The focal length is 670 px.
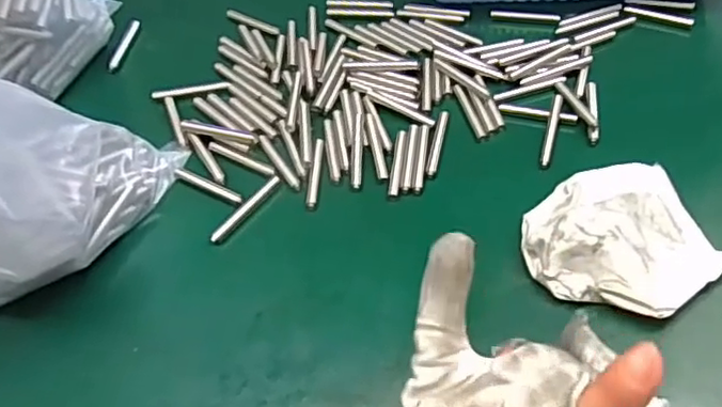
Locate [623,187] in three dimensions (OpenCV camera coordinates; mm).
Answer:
(168, -9, 407)

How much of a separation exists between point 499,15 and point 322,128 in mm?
189

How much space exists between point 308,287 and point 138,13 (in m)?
0.520

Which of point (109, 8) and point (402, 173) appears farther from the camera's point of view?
point (109, 8)

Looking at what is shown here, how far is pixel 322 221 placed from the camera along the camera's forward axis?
0.463 meters

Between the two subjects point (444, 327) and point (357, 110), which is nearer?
point (444, 327)

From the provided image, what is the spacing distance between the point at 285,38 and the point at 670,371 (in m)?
0.403

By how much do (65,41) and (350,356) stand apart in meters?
0.349

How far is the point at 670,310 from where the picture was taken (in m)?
0.348

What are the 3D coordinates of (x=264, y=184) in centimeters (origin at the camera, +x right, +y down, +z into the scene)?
(-6.2, -1.4, 48.3)

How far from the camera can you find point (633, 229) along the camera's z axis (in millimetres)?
380

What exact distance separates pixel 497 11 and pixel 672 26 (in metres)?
0.152

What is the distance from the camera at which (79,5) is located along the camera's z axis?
577mm

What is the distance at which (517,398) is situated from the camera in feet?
0.767

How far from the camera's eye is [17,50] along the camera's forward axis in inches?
21.51

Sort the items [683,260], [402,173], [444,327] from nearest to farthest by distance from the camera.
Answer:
1. [444,327]
2. [683,260]
3. [402,173]

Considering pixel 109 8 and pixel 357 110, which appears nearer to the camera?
pixel 357 110

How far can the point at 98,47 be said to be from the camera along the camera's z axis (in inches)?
23.78

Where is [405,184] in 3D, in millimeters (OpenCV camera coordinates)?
(32, -13, 460)

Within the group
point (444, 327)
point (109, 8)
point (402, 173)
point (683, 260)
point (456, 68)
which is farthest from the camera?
point (109, 8)

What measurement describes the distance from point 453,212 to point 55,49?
33.8cm

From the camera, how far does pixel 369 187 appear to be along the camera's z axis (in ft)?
1.539

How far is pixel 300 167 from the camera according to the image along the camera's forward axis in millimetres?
488
